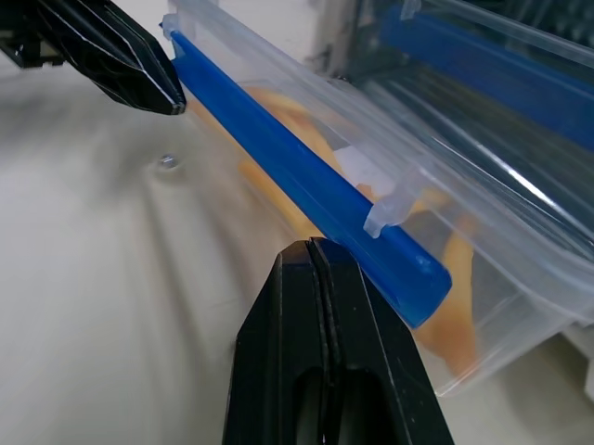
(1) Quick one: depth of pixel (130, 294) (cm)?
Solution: 16.9 cm.
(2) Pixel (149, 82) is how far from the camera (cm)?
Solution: About 13.9 cm.
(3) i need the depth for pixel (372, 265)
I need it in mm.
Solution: 91 mm or so.
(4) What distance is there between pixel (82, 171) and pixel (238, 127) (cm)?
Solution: It's about 14.0 cm.
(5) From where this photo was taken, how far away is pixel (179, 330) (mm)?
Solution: About 159 mm from the camera.
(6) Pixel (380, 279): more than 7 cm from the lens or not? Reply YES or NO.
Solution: YES
